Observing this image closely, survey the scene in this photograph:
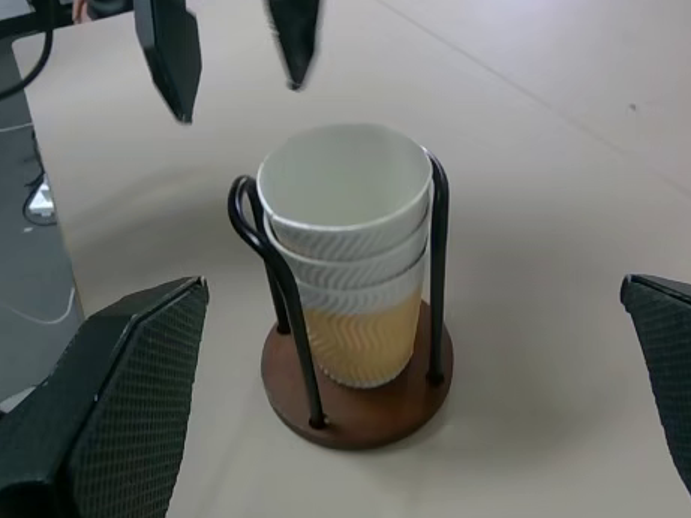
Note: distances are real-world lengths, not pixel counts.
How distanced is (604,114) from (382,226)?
0.350 metres

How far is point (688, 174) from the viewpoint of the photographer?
0.423 m

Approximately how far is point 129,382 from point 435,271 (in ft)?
0.617

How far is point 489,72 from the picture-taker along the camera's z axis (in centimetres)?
54.8

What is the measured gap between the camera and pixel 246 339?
0.342m

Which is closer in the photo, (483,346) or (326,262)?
(326,262)

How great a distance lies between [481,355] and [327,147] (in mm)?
145

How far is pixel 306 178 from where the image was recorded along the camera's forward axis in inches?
10.35

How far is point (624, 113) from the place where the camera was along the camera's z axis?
1.588 ft

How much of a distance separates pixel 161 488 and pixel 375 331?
190mm

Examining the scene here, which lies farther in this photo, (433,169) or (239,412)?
(239,412)

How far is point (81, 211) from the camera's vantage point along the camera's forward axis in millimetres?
443

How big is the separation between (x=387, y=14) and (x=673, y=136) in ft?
1.123

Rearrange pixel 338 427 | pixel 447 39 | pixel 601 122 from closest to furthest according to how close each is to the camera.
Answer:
pixel 338 427, pixel 601 122, pixel 447 39

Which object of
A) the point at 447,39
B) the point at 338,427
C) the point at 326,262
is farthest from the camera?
the point at 447,39

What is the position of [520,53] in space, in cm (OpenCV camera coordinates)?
(17.3, -20.3, 57.2)

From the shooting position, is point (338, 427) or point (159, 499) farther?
point (338, 427)

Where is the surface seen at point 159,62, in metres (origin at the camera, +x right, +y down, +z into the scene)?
(-0.071, -0.075, 0.223)

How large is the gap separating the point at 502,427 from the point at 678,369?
22.1 centimetres

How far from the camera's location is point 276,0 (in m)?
0.216

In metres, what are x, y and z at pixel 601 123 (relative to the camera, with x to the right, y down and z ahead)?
(0.209, -0.111, 0.475)

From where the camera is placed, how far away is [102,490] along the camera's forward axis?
6.4 centimetres

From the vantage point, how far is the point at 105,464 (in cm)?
6.5
